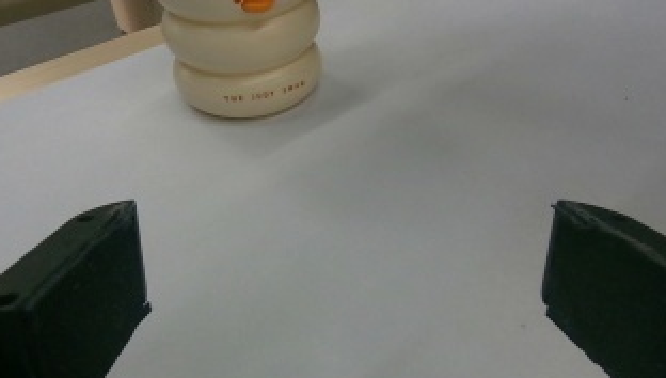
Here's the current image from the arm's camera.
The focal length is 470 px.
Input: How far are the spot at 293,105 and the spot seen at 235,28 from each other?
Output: 7.3 centimeters
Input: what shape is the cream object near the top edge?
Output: stacked rounded rings
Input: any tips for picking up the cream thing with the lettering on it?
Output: grip gently around the sides, keep it upright
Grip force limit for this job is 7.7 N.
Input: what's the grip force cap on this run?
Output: 7.7 N
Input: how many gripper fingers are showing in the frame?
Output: Two gripper fingers are showing, one on each side.
